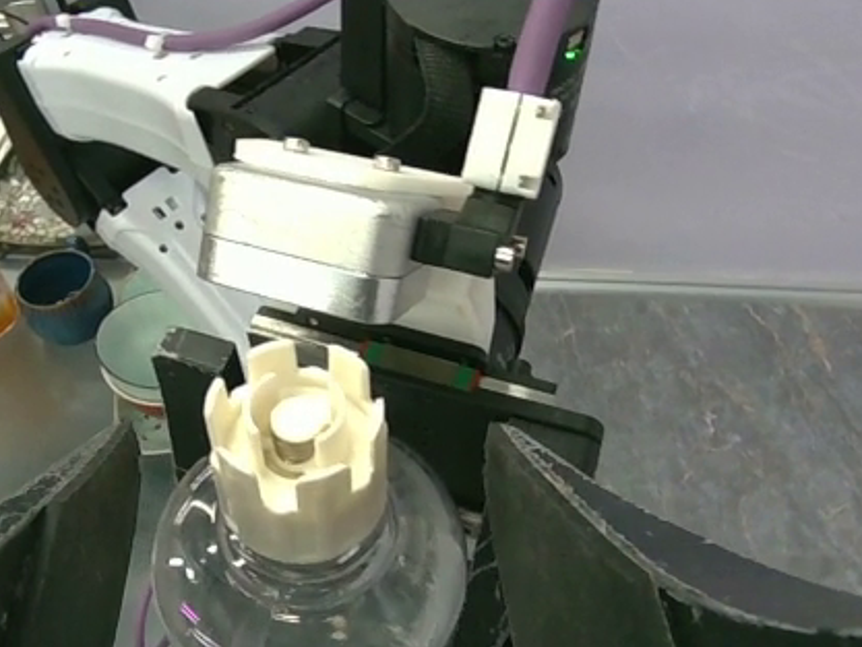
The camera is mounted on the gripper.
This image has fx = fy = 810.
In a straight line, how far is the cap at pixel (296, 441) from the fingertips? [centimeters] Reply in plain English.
It measures 1.7cm.

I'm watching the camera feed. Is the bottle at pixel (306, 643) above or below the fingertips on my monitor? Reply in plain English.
The bottle at pixel (306, 643) appears below the fingertips in the camera image.

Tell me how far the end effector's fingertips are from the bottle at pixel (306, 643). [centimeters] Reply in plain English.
3.6cm.

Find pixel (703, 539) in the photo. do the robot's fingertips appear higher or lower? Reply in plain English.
The robot's fingertips are higher in the photo.

